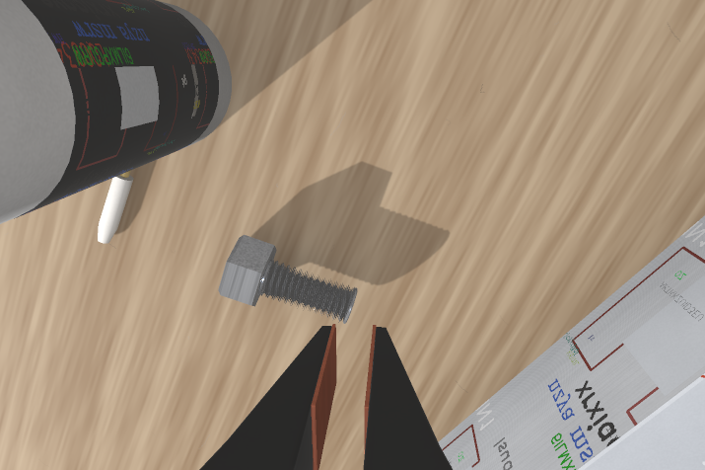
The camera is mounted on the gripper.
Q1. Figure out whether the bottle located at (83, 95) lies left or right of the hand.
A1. left

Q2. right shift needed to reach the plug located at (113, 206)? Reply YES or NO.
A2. NO.

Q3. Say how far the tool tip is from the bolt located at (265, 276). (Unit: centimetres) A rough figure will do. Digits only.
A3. 8

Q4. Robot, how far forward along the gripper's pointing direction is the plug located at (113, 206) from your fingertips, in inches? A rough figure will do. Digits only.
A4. 3

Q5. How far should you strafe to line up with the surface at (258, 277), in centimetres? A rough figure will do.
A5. 4 left

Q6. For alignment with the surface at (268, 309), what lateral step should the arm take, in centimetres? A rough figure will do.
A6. 5 left

